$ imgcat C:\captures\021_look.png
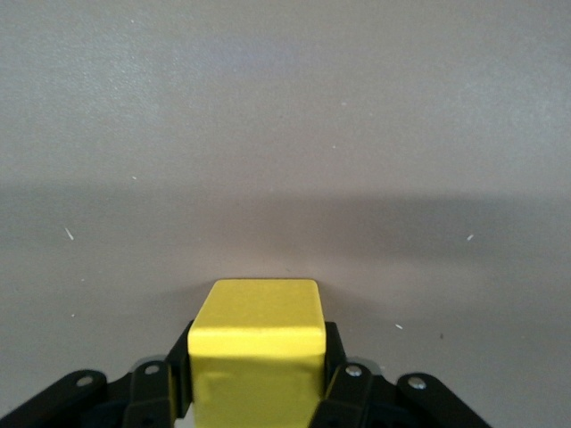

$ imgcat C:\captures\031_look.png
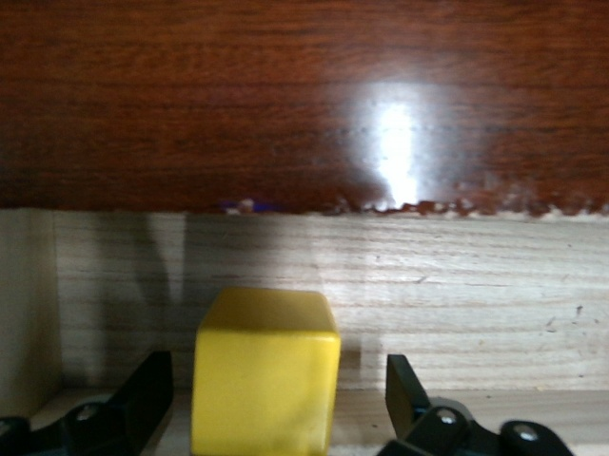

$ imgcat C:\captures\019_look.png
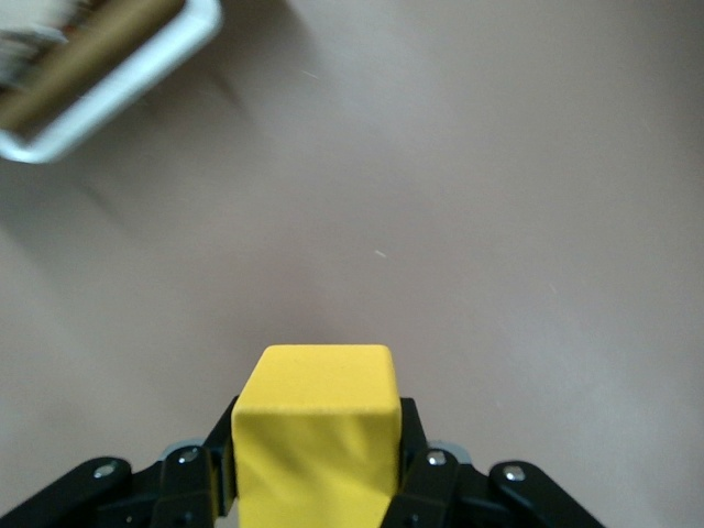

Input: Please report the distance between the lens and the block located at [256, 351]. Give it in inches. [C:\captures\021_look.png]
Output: 4.8
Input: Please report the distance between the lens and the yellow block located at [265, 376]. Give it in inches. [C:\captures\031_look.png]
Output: 5.0
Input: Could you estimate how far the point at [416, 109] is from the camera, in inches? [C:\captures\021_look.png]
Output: 6.0
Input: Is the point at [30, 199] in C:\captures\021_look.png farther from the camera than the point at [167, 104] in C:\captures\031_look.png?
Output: yes
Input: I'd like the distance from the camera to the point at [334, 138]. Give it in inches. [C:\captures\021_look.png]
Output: 6.2
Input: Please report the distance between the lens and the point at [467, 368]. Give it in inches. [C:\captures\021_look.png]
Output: 7.0
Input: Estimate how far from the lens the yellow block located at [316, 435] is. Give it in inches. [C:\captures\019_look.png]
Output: 4.9
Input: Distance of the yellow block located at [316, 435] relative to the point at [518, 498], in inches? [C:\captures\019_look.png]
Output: 2.2
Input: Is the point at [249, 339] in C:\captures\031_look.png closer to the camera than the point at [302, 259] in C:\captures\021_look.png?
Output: yes
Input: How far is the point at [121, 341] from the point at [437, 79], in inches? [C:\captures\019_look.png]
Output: 16.6
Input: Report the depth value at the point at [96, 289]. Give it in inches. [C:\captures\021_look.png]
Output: 6.8
